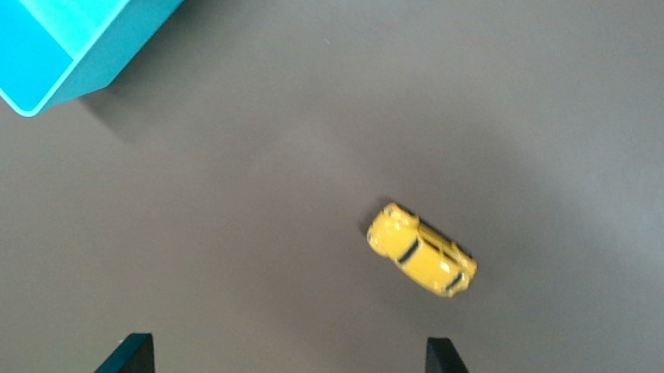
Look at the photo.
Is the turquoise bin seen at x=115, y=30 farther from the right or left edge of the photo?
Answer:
Right.
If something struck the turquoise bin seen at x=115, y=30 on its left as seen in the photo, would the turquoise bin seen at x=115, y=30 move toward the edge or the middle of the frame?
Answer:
The middle.
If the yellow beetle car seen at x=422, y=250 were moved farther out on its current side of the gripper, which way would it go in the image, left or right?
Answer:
Right.
